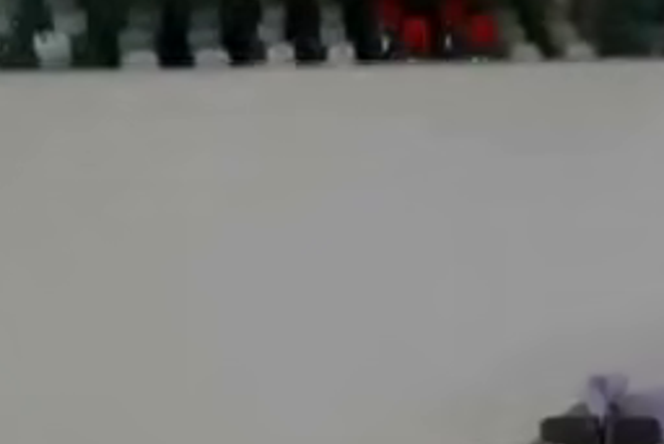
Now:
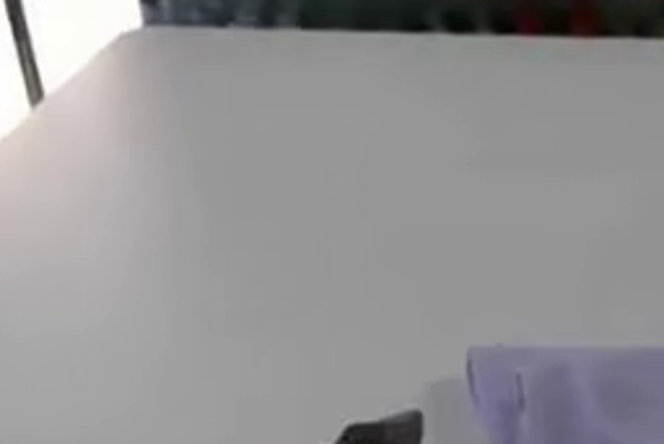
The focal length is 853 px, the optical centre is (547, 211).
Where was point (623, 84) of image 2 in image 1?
[640, 149]
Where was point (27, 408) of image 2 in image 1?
out of view
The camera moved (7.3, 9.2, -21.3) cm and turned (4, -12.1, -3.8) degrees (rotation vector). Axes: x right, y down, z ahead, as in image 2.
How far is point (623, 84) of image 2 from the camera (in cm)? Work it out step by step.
In image 1: (640, 149)
Lens distortion: small
With the camera's turn undone = (640, 149) rotated by (-4, 12.1, 3.8) degrees = (831, 220)
Shift in x = 831 - 623 = 208 px
Pixels from centre = 831 - 547 = 284 px
Depth = (focal length * move right - pixels from centre * move ahead) / shift = (853 * 7.3 - 284 * (-21.3)) / 208 = (6226.9 - (-6049.2)) / 208 = 12276.1 / 208 = 59.0 cm
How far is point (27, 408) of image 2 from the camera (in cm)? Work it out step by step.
In image 1: out of view, so can't triangulate
Estimated depth: about 29.9 cm
